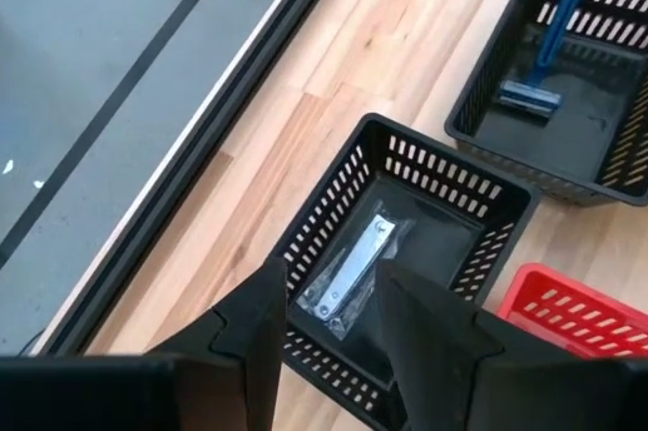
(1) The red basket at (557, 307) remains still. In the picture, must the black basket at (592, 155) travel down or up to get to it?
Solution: down
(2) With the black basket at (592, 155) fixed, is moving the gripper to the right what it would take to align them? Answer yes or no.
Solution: yes
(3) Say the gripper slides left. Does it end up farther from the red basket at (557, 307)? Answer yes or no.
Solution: yes
